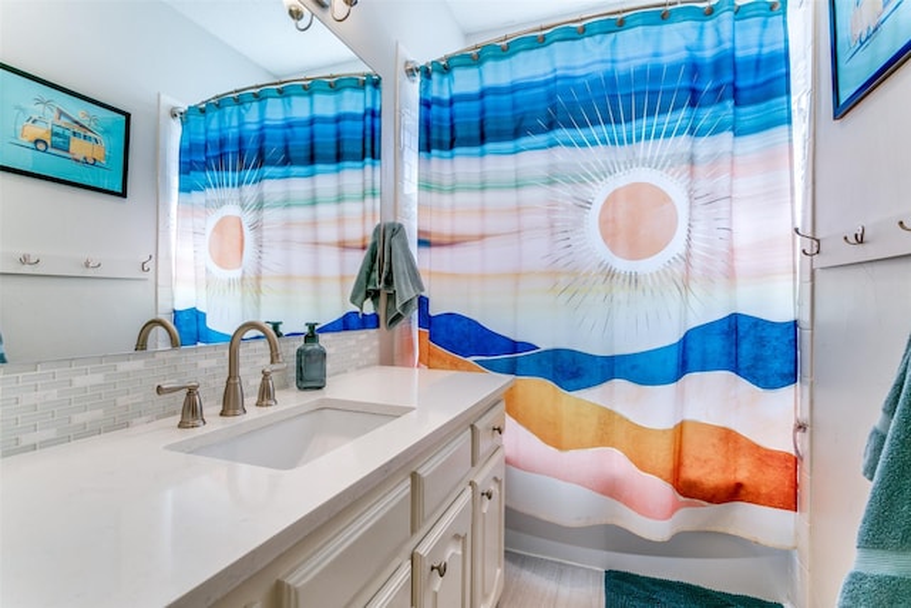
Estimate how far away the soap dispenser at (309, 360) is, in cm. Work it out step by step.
Endpoints: (310, 322), (310, 390)
Actual size: about 19.4 cm
Apparent size = 390 - 322 = 68 px
Focal length: about 410 px
Depth = focal length * actual size / apparent size = 410 * 19.4 / 68 = 117.0 cm
